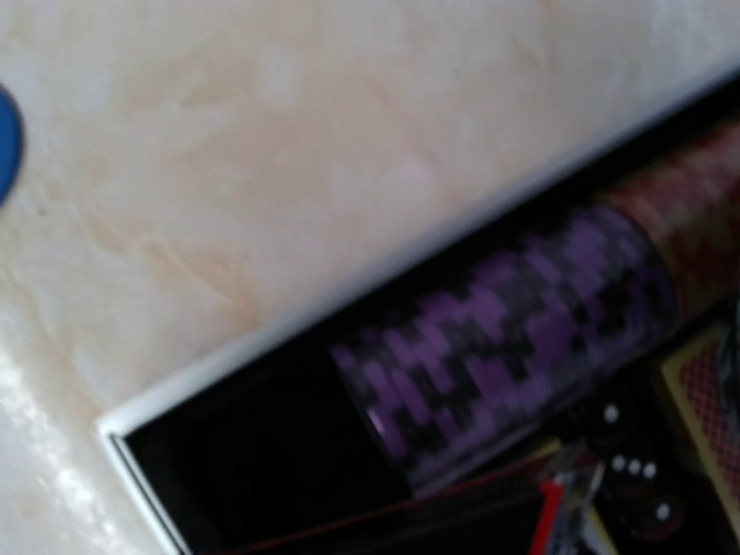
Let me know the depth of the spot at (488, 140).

The spot at (488, 140) sits about 0.161 m away.

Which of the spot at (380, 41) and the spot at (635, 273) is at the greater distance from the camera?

That would be the spot at (380, 41).

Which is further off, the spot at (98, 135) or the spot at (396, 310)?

The spot at (98, 135) is more distant.

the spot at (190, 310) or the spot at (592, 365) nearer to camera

Going with the spot at (592, 365).

